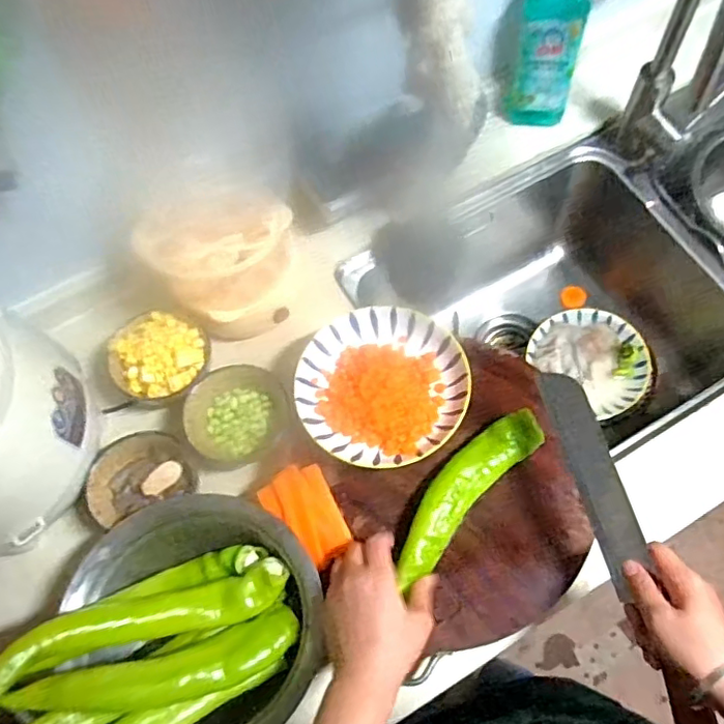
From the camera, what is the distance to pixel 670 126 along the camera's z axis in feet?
2.46

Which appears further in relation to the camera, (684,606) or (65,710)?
(65,710)

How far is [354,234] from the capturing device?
0.79 meters

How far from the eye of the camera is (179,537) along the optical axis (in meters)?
0.62

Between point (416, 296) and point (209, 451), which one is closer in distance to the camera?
point (209, 451)

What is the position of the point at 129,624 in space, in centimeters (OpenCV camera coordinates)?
(-19.6, 22.5, 50.1)

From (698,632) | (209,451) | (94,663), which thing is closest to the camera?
(698,632)

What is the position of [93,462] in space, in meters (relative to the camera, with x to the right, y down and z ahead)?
(-0.266, 0.105, 0.615)

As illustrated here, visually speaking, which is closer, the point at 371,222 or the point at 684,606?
the point at 684,606

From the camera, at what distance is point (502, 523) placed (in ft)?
1.83

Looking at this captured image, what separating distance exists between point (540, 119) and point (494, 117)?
0.06 meters

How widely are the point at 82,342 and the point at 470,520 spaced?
502 mm

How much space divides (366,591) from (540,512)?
19.7 centimetres

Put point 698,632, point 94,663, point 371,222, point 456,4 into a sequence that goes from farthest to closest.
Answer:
point 371,222 → point 94,663 → point 456,4 → point 698,632

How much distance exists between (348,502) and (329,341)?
172 millimetres

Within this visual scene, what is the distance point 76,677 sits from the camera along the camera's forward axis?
1.580ft

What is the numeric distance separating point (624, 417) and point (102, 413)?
66.8 cm

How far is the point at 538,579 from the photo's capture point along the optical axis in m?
0.53

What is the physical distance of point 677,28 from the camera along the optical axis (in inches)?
26.78

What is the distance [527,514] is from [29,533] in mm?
475

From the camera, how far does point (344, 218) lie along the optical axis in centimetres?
76.9

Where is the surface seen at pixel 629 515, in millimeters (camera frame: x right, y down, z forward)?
(225, 130, 470)

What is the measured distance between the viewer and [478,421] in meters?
0.60
